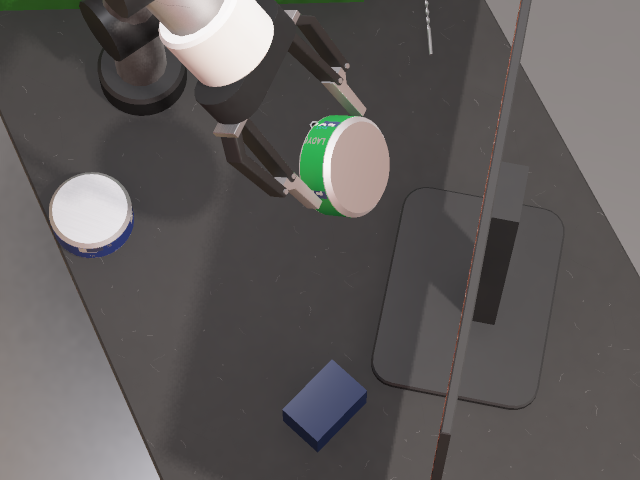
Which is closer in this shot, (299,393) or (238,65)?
(238,65)

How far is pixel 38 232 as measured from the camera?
278.9 centimetres

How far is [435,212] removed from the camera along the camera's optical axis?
1.999 m

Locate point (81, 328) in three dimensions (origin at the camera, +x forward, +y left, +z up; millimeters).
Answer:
(2734, 337, -125)

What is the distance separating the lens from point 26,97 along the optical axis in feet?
6.760

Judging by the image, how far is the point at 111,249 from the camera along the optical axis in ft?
6.494

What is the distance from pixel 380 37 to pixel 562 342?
392 mm

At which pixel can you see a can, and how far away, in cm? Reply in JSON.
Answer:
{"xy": [345, 165], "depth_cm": 160.5}

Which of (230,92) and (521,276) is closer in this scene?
(230,92)

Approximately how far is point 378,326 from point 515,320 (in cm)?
13.9

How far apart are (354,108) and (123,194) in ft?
1.399

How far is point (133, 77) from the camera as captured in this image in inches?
79.06

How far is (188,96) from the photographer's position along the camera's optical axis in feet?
6.760

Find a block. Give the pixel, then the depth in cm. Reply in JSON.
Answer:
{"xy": [324, 405], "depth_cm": 189.0}

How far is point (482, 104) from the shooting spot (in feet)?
6.746

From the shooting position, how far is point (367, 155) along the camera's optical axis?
1.625 meters

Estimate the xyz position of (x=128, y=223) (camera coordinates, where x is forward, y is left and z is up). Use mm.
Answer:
(1972, 195, 17)

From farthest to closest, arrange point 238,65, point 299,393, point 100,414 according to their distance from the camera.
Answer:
point 100,414, point 299,393, point 238,65

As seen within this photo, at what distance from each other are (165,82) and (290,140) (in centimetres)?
14.5
